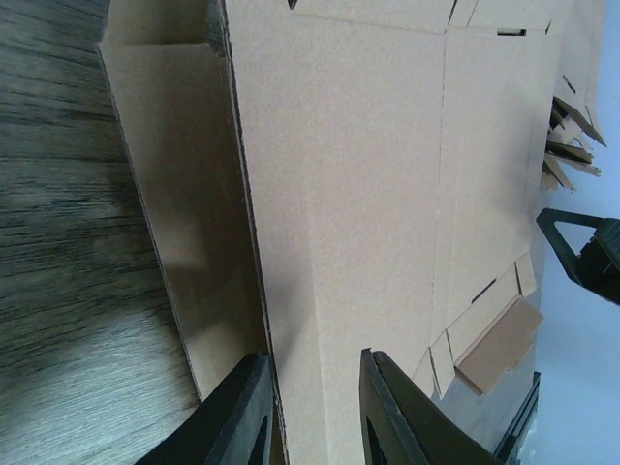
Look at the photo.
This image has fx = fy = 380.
The depth of the main panel at pixel column 369, row 193 is 16.8 centimetres.
Of the point at column 59, row 100 and the point at column 225, row 258, the one in front from the camera's view is the point at column 59, row 100.
From the lens, the point at column 302, row 171 is about 12.2 centimetres away.
From where the picture was taken, the point at column 98, row 106 is about 9.2 centimetres away.
In this image, the point at column 560, row 294 is behind the point at column 154, row 375 by roughly 55.3 centimetres.
Going straight from the main panel at pixel column 369, row 193 to the point at column 580, row 360 covers 69.4 centimetres.
